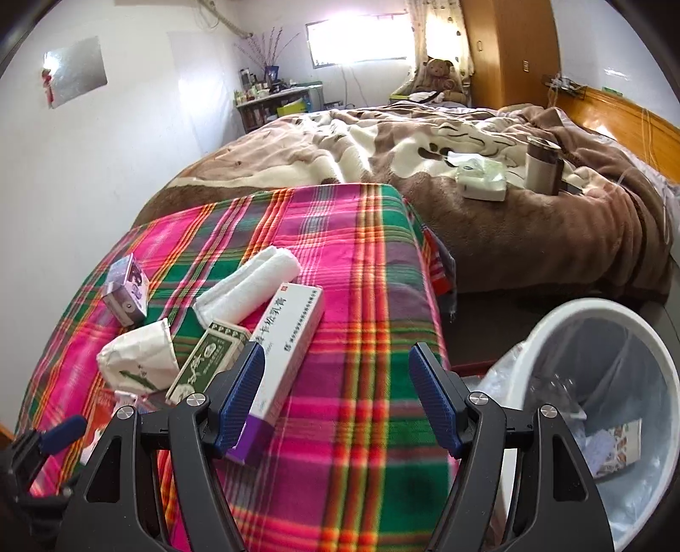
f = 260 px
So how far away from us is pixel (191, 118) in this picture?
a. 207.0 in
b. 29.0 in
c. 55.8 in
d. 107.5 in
c.
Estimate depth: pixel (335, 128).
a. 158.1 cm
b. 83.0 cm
b.
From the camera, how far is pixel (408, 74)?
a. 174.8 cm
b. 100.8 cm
a.
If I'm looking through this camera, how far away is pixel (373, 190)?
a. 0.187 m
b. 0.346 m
b.
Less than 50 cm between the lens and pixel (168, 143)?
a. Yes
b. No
b.
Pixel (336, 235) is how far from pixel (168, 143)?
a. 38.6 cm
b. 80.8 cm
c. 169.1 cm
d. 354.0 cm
c.
